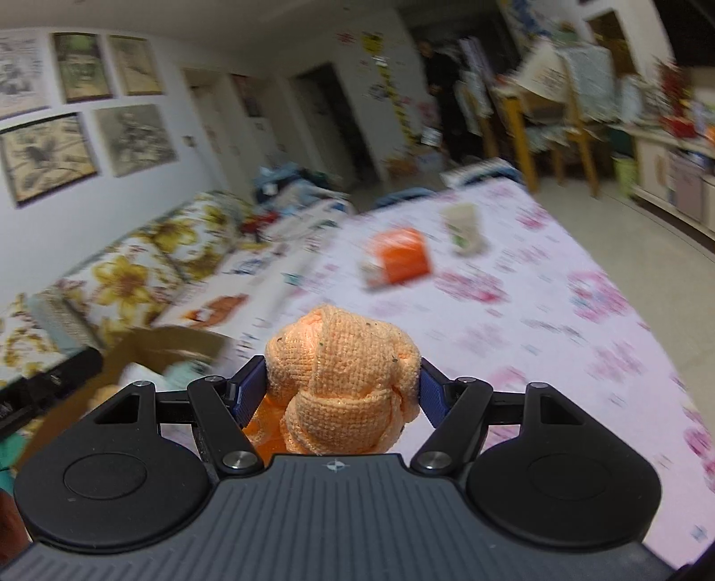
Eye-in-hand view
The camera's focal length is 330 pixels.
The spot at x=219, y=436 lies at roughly 6.9cm from the camera.
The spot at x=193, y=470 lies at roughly 5.4cm from the camera.
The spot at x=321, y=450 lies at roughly 11.5cm from the camera.
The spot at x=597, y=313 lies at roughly 28.4cm from the camera.
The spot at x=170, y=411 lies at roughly 9.0cm from the camera.
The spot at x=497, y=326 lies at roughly 34.8cm from the camera.
